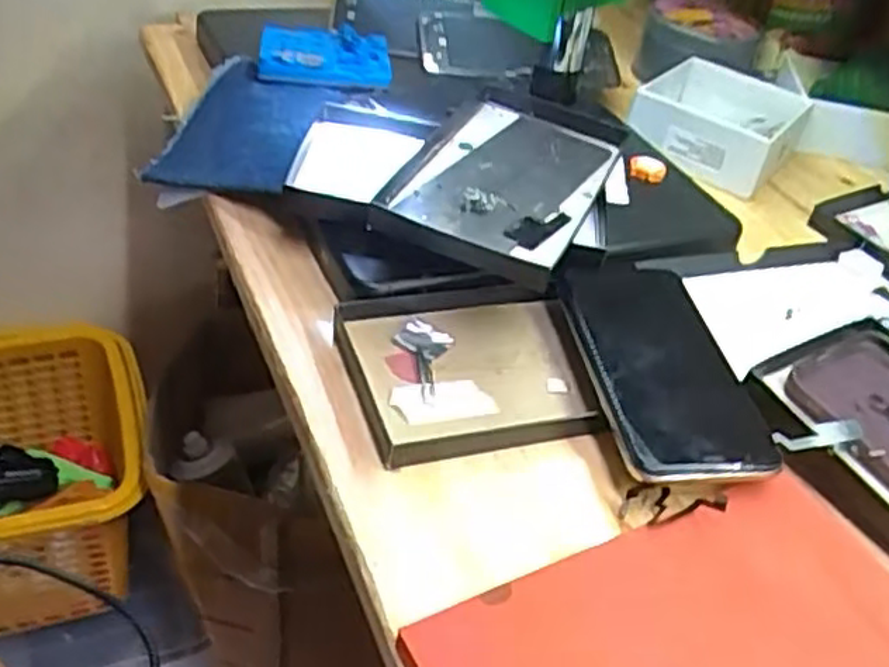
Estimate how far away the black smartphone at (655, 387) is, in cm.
42.3
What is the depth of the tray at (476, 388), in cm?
42.6
